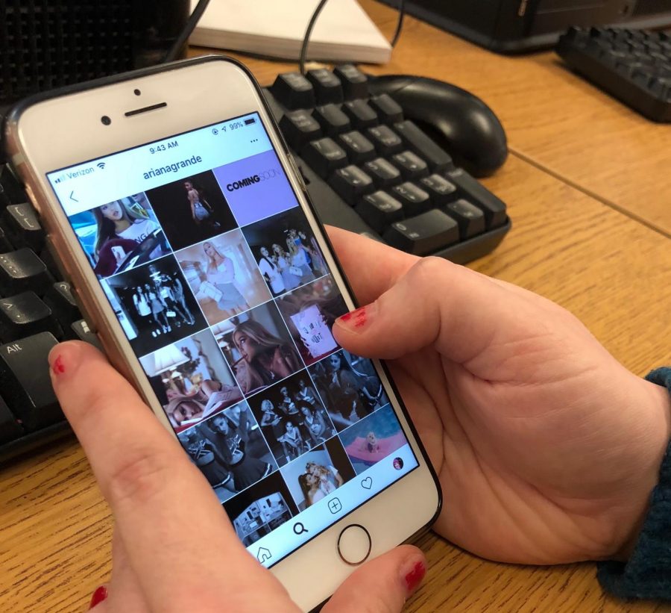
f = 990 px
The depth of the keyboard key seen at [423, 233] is thirty-eight centimetres.
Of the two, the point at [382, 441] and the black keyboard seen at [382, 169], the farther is the black keyboard seen at [382, 169].
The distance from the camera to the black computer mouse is forty-six centimetres.
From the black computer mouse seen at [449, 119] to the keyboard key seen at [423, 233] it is ten centimetres.
